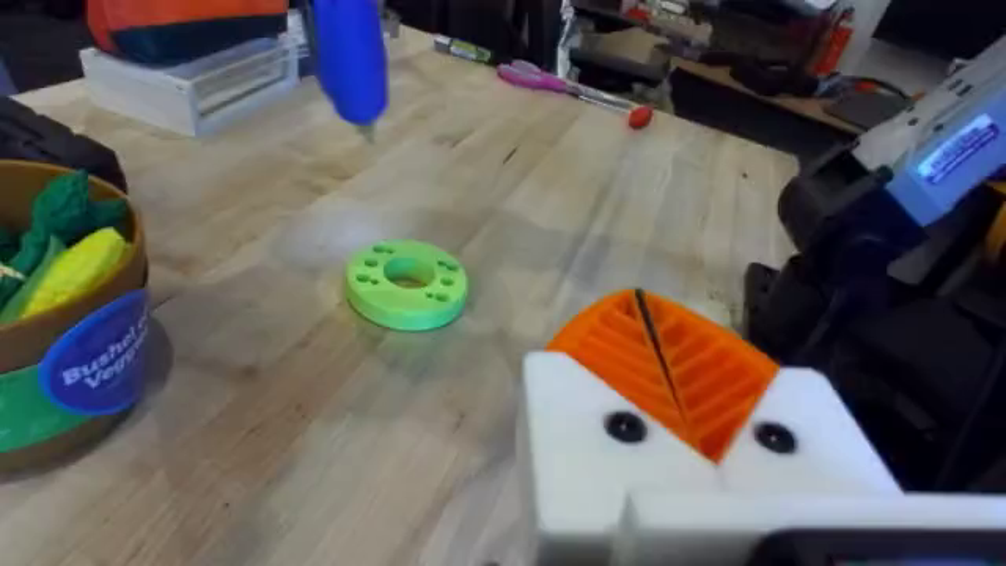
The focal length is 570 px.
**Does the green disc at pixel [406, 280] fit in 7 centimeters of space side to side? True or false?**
False

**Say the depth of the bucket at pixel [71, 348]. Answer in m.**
About 0.241 meters.

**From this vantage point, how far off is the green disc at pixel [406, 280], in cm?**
43.6 centimeters.

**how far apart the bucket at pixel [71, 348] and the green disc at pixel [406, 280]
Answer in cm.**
Best guess: 22.6 centimeters.

